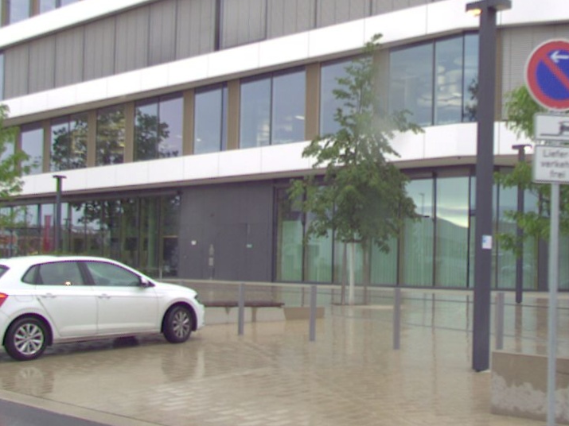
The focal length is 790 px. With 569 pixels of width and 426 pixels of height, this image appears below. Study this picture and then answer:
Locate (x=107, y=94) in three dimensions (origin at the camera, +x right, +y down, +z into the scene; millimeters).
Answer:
(-8715, -5653, 40016)

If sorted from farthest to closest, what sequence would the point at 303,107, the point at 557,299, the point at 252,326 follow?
the point at 303,107 → the point at 557,299 → the point at 252,326

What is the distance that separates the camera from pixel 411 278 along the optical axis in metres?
41.2

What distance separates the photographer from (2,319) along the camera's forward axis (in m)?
10.8

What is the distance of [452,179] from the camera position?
28.8 metres

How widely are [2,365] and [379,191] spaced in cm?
1147

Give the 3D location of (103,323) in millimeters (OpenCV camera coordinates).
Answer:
(-2685, 1615, 11881)

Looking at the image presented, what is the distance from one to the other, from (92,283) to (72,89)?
32833 millimetres

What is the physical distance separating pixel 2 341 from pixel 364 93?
45.6 feet

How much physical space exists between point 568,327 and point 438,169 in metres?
13.4

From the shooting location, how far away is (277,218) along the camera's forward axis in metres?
34.7

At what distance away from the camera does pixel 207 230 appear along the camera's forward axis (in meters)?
37.7

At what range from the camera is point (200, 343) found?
13239 mm

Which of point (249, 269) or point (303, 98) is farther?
point (249, 269)

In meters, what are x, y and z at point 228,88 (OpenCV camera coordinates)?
(-2.43, -5.31, 35.40)

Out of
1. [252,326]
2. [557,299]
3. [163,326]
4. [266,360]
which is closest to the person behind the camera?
[266,360]

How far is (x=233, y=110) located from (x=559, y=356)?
25503 mm

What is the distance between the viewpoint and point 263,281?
114ft

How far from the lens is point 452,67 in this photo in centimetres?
687

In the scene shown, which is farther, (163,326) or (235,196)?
(235,196)

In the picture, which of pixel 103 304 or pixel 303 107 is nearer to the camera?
pixel 103 304

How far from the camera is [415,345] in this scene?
12761 millimetres

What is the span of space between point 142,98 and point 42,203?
12579 mm
